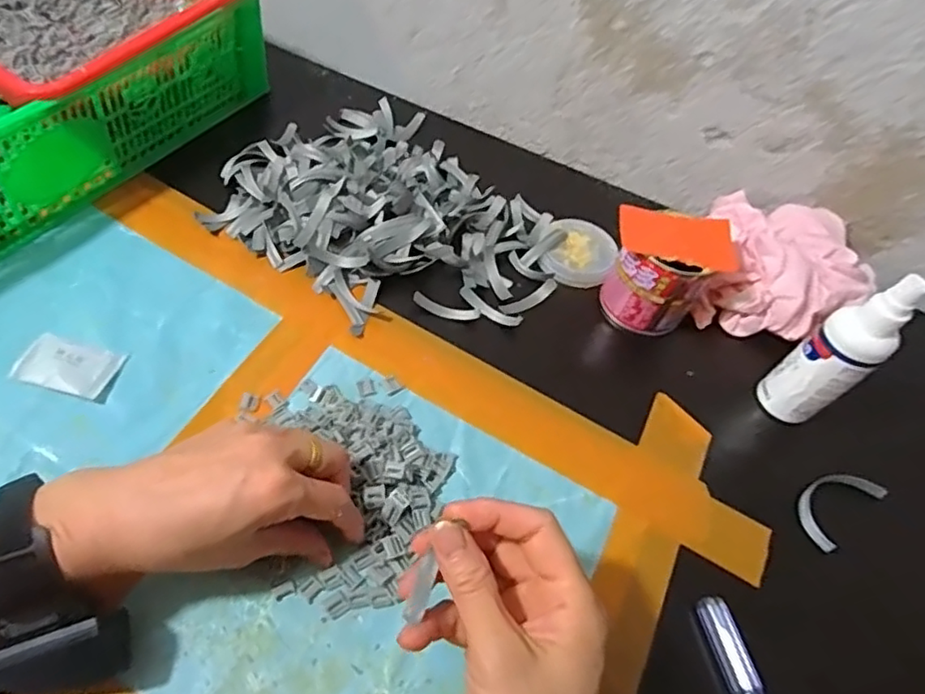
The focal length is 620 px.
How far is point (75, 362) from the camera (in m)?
0.413
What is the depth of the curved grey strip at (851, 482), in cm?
40.4
